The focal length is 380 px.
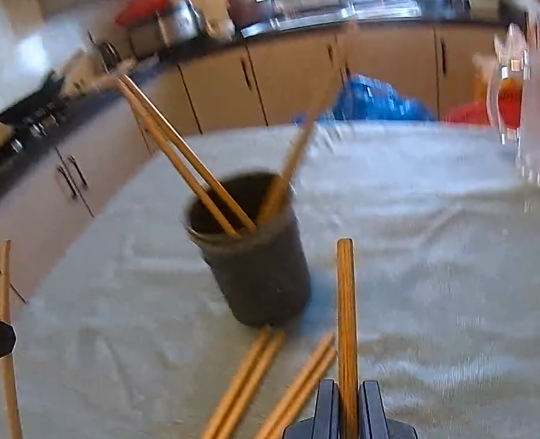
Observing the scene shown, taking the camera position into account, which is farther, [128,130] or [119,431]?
[128,130]

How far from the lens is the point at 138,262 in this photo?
16.65 inches

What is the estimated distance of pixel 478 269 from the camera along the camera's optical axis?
0.283 m

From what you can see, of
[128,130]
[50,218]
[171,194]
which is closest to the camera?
[171,194]

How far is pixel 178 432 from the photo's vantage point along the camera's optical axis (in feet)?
0.778

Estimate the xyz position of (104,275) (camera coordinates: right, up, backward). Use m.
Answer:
(-0.204, -0.058, -0.423)

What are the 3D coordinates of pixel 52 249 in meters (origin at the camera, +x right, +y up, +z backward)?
(-0.708, -0.059, -1.063)

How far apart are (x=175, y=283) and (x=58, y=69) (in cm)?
174.8

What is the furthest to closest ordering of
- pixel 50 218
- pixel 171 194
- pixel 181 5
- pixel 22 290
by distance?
1. pixel 181 5
2. pixel 50 218
3. pixel 22 290
4. pixel 171 194

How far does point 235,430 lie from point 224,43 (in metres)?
1.556

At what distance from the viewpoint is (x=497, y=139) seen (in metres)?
0.455

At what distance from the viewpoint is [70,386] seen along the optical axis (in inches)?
11.75

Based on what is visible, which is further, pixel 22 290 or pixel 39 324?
pixel 22 290

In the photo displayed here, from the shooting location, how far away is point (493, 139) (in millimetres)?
457

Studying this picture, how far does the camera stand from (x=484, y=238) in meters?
0.309

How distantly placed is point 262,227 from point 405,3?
1.726m

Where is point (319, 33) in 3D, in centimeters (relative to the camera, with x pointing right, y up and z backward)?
(15.7, 73.1, -132.5)

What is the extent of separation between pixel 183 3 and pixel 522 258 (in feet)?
5.806

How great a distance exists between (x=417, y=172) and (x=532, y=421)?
1.033 ft

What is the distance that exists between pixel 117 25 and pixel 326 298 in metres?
2.143

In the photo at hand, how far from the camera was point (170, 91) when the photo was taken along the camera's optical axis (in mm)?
1583

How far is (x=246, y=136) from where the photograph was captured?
0.632 meters
